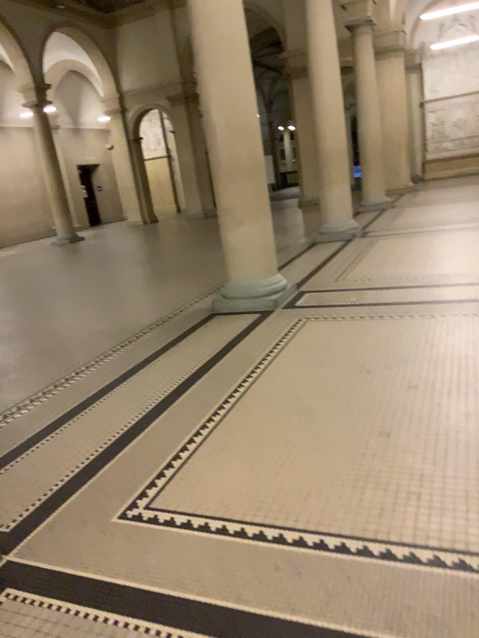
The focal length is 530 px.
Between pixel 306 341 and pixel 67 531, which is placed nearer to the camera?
pixel 67 531

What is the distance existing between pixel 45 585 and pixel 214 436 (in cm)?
112

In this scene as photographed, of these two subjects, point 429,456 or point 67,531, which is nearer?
point 67,531

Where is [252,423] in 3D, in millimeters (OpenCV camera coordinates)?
(74, 610, 2896)

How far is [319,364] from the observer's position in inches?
141

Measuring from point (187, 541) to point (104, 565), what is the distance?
0.31 metres

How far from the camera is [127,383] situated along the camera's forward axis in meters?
3.78

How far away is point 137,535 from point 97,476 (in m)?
0.57

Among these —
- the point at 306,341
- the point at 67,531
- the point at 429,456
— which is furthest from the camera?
the point at 306,341

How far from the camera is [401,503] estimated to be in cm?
207

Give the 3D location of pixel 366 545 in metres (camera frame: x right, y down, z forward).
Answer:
(0.45, 0.83, 1.88)

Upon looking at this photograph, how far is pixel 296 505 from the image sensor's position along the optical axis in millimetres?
2154

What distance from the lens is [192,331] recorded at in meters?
4.78

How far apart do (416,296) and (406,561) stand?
10.7ft

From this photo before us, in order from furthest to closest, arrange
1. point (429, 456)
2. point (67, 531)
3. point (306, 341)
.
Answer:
point (306, 341) → point (429, 456) → point (67, 531)

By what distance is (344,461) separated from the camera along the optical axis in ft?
7.94

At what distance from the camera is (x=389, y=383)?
3.15 m

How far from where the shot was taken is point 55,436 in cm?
311

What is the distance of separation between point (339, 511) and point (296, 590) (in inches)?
16.9

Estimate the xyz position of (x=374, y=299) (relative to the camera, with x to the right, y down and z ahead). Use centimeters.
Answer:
(124, -12, 486)

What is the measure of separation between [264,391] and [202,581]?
154 centimetres

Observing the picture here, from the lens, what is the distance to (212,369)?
3807 millimetres
